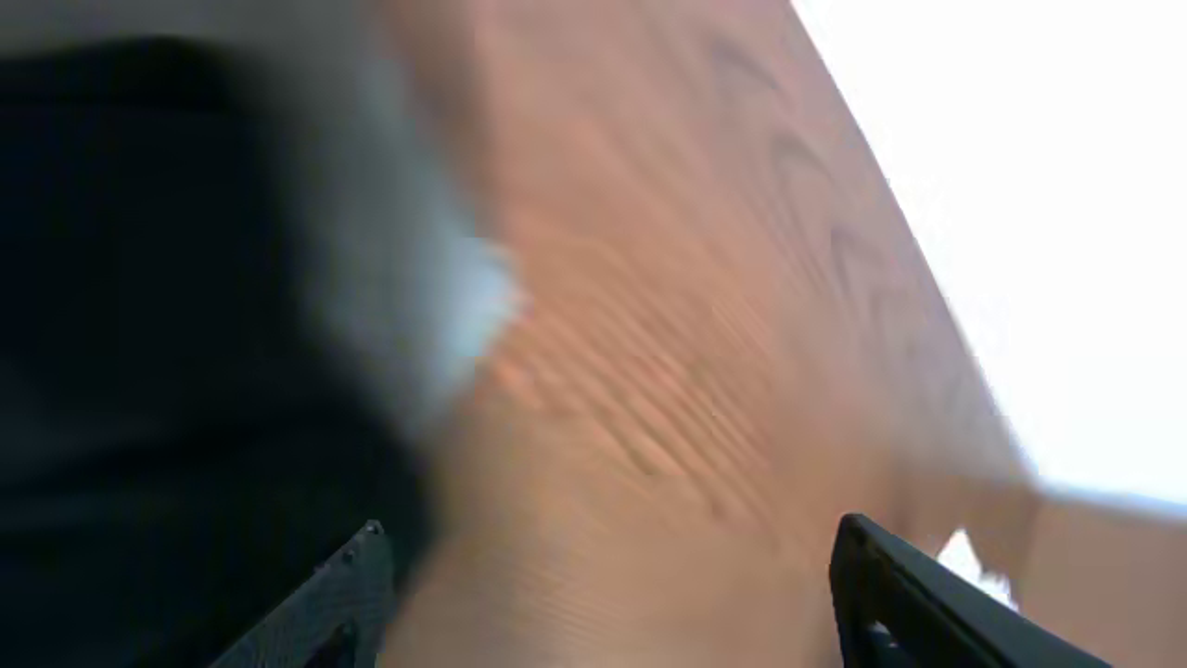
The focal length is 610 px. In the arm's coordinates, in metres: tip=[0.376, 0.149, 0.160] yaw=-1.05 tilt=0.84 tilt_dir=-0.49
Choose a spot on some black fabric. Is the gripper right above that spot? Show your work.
Black fabric: pixel (199, 462)
Where the gripper would land: (276, 405)
Gap right in the picture ~ -0.024 m
Gap up in the picture ~ -0.016 m
Picture right, in the arm's axes = (cos(yaw), sin(yaw)) = (cos(-1.05), sin(-1.05)) = (0.498, -0.867)
Picture up, in the arm's axes = (-sin(yaw), cos(yaw)) = (0.867, 0.498)
Move = gap right * picture right + gap up * picture up = -0.024 * (0.498, -0.867) + (-0.016) * (0.867, 0.498) = (-0.026, 0.013) m
Target = tip + move = (0.376, 0.149) + (-0.026, 0.013) = (0.350, 0.162) m
Length of the move = sqrt((-0.026)**2 + 0.013**2) = 0.029 m
Lined up (within 0.02 m)? 0.029 >= 0.02, so no
